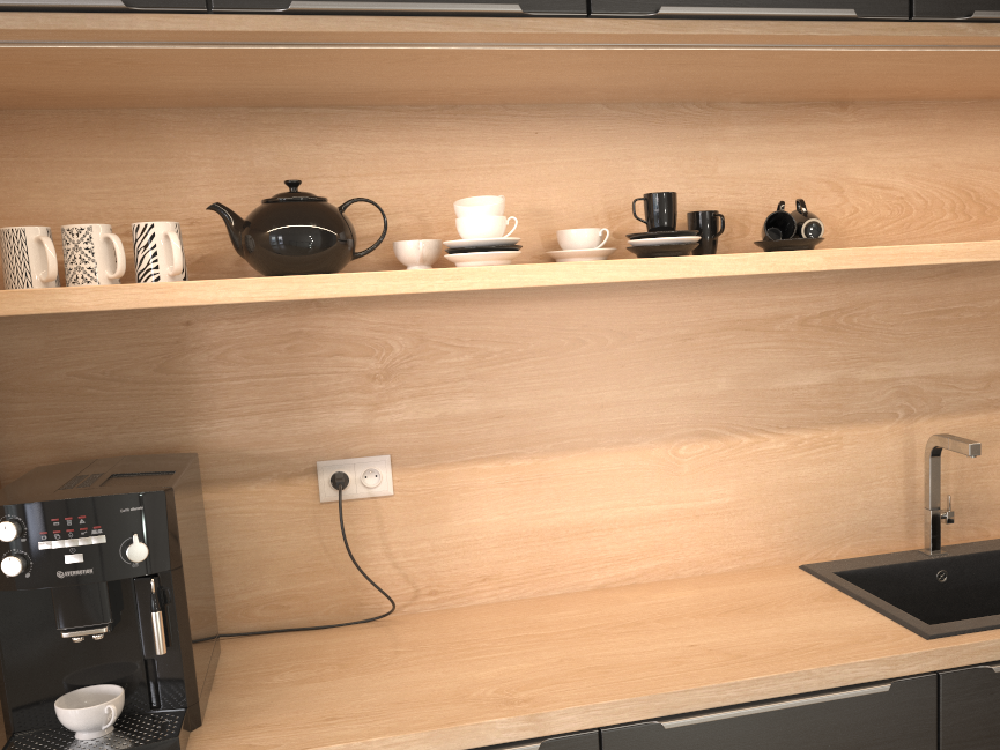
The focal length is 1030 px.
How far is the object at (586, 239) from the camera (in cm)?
206.5
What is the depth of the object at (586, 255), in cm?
206.8
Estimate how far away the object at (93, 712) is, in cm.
154.1
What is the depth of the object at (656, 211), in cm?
200.9
